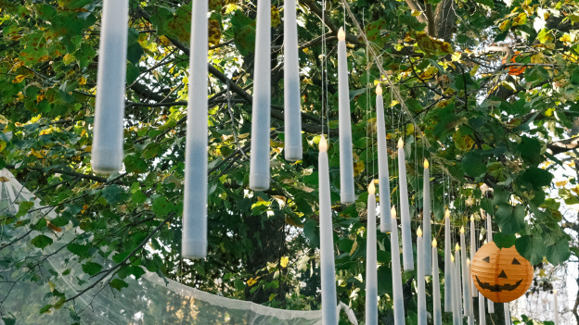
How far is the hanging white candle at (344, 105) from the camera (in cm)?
161.6
